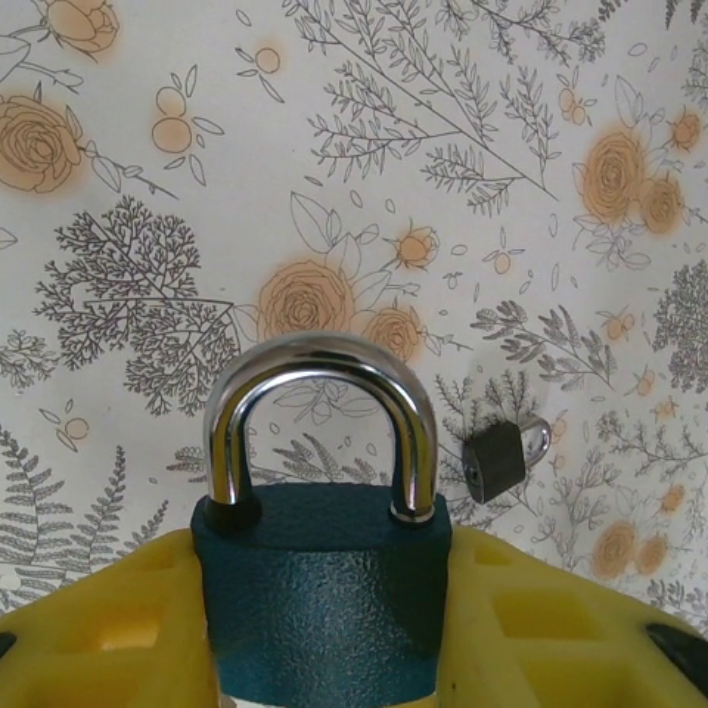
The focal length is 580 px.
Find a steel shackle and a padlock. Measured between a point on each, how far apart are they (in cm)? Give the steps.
Steel shackle: pixel (309, 354), depth: about 7.7 cm
Padlock: pixel (325, 575), depth: about 7.9 cm
Offset in the image plane: about 3.1 cm
Depth offset = 7.9 - 7.7 = 0.2 cm
Distance = sqrt(offset in the image plane^2 + depth offset^2) = sqrt(3.1^2 + 0.2^2) = 3.1 cm
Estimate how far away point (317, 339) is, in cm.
7.8
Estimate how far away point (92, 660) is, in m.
0.060
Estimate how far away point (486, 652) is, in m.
0.061
